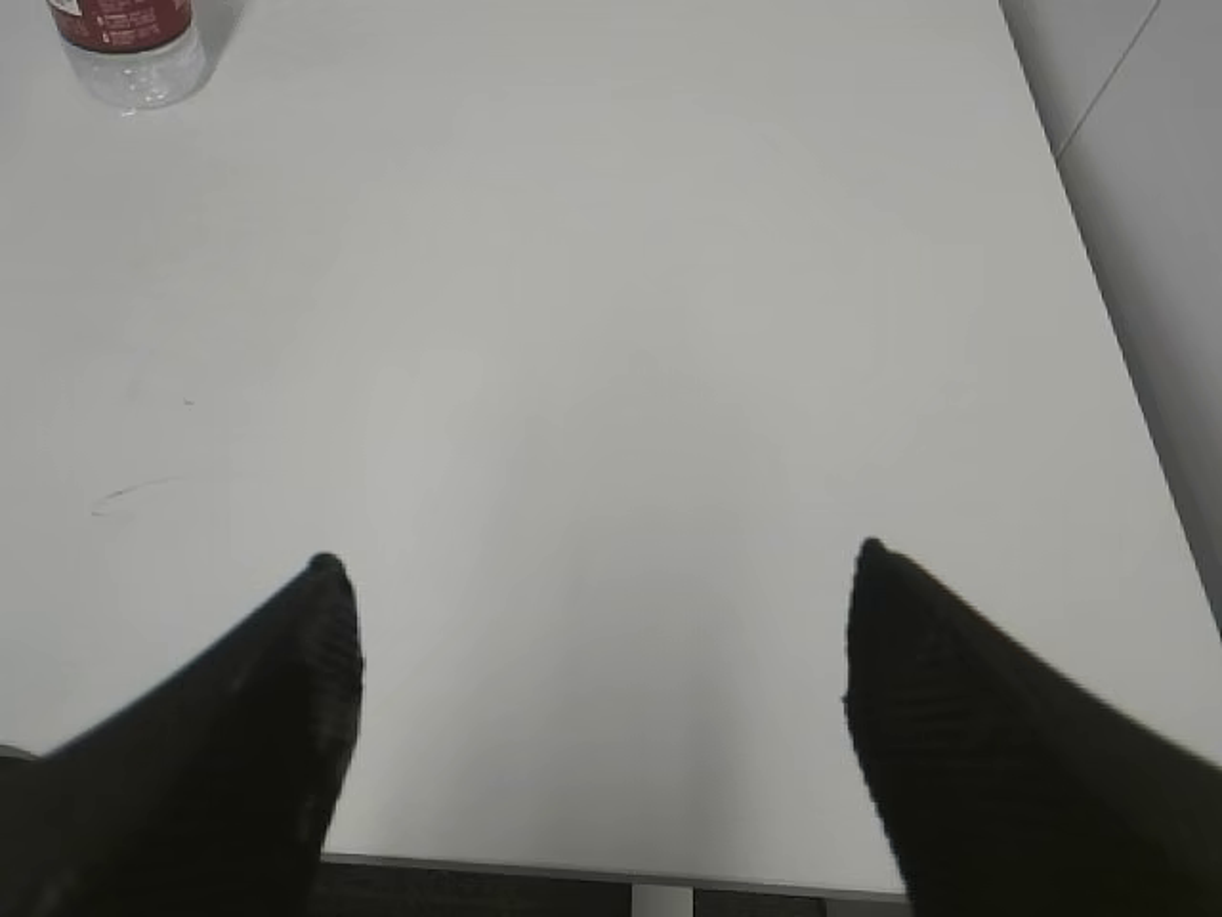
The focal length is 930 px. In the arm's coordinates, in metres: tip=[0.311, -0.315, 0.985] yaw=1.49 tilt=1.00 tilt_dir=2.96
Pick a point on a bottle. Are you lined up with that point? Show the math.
Bottle: at (138, 56)
Spot straight below the gripper: (489, 871)
Error right in the image ~ -0.187 m
Error up in the image ~ 0.351 m
Image right, in the arm's axes = (cos(yaw), sin(yaw)) = (cos(1.49), sin(1.49)) = (0.081, 0.997)
Image up, in the arm's axes = (-sin(yaw), cos(yaw)) = (-0.997, 0.081)
Move = error right * image right + error up * image up = -0.187 * (0.081, 0.997) + 0.351 * (-0.997, 0.081) = (-0.365, -0.158) m
Target = tip + move = (0.311, -0.315) + (-0.365, -0.158) = (-0.054, -0.473) m
Distance to move = sqrt((-0.365)**2 + (-0.158)**2) = 0.398 m
Lined up (within 0.02 m)? 0.398 >= 0.02, so no
